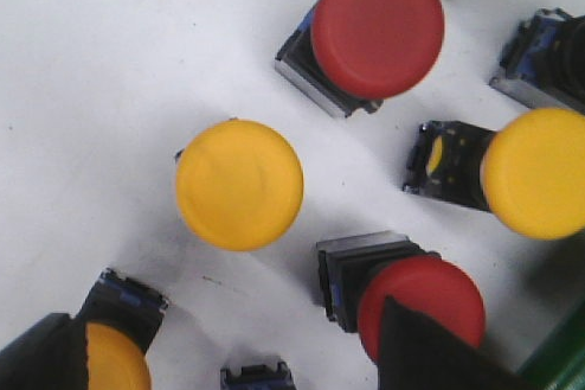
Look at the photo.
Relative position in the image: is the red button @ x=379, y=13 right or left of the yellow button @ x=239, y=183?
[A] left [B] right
[B]
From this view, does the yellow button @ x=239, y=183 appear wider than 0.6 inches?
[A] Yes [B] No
[A]
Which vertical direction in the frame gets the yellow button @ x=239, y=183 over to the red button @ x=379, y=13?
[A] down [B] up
[B]
